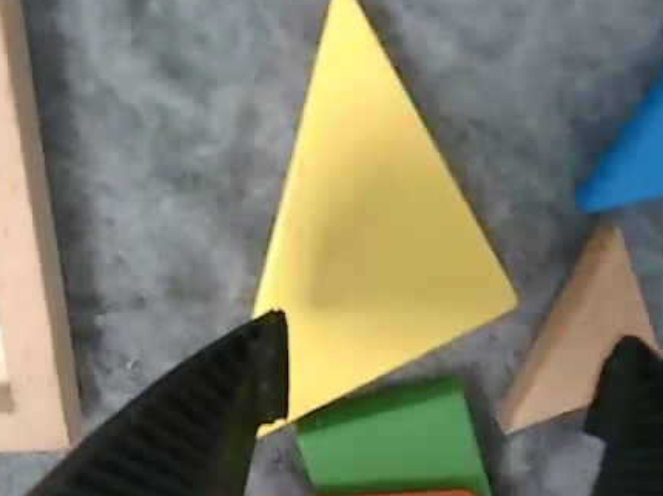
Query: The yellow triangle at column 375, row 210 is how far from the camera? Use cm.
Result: Looking through the camera, the yellow triangle at column 375, row 210 is about 12.9 centimetres away.
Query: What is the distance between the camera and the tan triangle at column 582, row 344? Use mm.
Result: The tan triangle at column 582, row 344 has a depth from the camera of 137 millimetres.
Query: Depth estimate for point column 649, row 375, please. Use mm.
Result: Point column 649, row 375 appears at a camera distance of 105 millimetres.
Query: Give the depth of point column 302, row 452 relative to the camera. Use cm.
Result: From where the picture was taken, point column 302, row 452 is about 14.7 centimetres away.
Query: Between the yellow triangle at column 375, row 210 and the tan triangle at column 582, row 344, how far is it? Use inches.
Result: Between the tan triangle at column 582, row 344 and the yellow triangle at column 375, row 210, the distance is 1.9 inches.
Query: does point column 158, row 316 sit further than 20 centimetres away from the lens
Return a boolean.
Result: False
